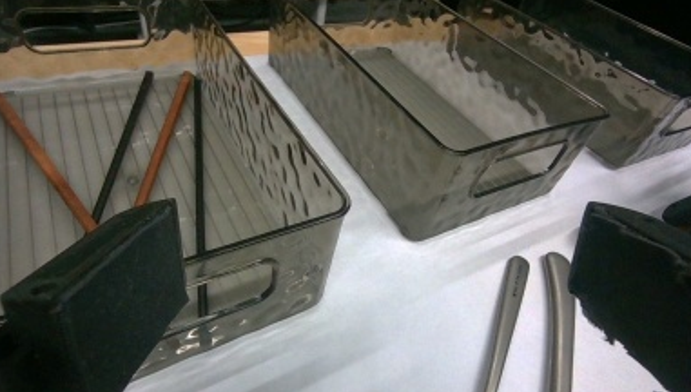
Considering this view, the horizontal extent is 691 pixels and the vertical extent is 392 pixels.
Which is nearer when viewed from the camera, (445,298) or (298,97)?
(445,298)

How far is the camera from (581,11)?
490 millimetres

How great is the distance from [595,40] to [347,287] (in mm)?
466

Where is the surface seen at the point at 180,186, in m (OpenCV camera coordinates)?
(-0.109, -0.007, 0.258)

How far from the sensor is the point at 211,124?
30.8 centimetres

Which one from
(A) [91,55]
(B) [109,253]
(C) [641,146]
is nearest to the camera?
(B) [109,253]

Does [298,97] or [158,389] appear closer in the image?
[158,389]

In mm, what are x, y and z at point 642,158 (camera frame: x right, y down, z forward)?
(285, -36, 380)

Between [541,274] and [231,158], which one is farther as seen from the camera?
[231,158]

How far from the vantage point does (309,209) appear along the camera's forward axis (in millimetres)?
205

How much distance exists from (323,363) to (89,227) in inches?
5.88

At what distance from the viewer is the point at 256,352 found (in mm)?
191

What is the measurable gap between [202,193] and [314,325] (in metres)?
0.113

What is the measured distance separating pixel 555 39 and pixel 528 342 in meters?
0.300

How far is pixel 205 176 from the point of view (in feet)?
0.880

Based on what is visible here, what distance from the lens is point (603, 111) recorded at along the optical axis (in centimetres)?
27.6

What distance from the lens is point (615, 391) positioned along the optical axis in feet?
0.690

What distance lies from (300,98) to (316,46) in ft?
0.199

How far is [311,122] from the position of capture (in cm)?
33.7

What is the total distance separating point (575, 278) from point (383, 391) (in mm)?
132

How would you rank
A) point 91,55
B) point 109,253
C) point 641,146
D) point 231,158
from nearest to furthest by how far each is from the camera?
point 109,253 → point 231,158 → point 91,55 → point 641,146

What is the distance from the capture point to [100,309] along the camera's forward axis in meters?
0.057

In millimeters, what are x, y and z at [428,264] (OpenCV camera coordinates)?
(53, 43, 251)
